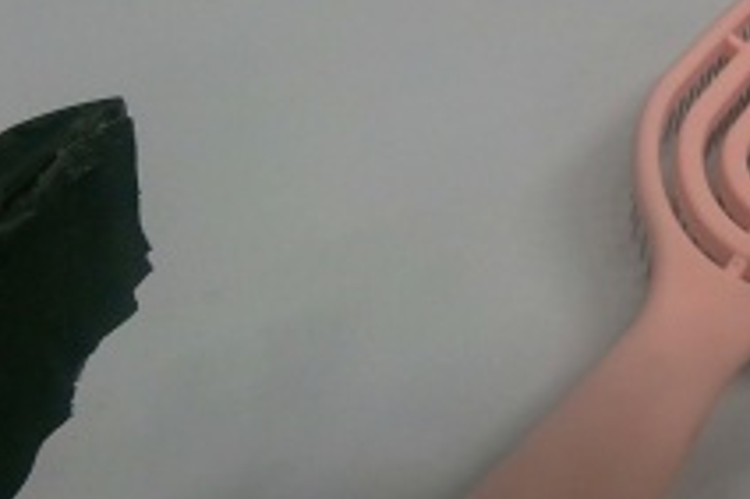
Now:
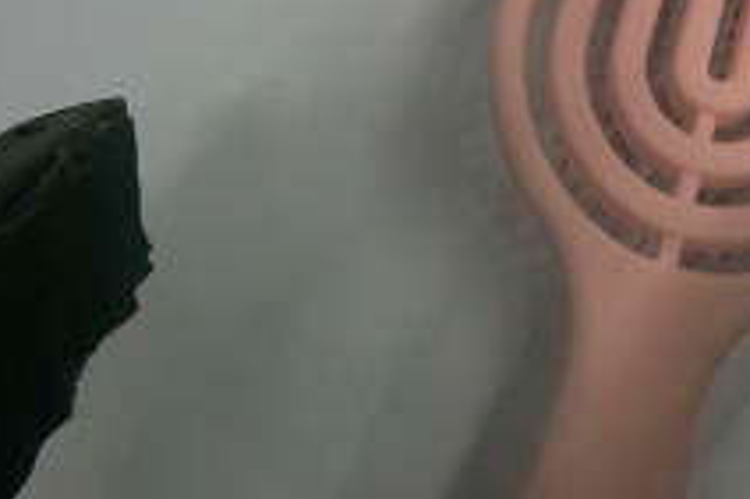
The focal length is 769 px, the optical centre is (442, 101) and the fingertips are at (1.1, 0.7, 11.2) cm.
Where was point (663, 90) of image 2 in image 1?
out of view
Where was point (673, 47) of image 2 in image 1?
out of view
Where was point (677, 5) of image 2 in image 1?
out of view
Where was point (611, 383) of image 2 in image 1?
[655, 350]
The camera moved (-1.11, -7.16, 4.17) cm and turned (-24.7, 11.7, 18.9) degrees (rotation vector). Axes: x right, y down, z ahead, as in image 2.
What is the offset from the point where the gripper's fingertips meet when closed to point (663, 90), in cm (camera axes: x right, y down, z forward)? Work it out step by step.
In image 1: out of view, so can't triangulate
Depth by eye ≈ 12.4 cm
Right of the camera = (x - centre x) * depth / focal length = (663 - 442) * 12.4 / 769 = 3.6 cm
Down from the camera = (y - centre y) * depth / focal length = (90 - 101) * 12.4 / 769 = -0.2 cm
From the fingertips = (right, down, depth) - fingertips = (3.6, -0.2, 12.4) - (1.1, 0.7, 11.2) = (2.5, -0.9, 1.2) cm
Between the fingers? maybe
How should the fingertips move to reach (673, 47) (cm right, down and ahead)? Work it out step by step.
In image 1: out of view, so can't triangulate
Depth by eye ≈ 12.4 cm
Right of the camera = (x - centre x) * depth / focal length = (673 - 442) * 12.4 / 769 = 3.7 cm
Down from the camera = (y - centre y) * depth / focal length = (47 - 101) * 12.4 / 769 = -0.9 cm
From the fingertips = (right, down, depth) - fingertips = (3.7, -0.9, 12.4) - (1.1, 0.7, 11.2) = (2.6, -1.6, 1.2) cm
Between the fingers? no
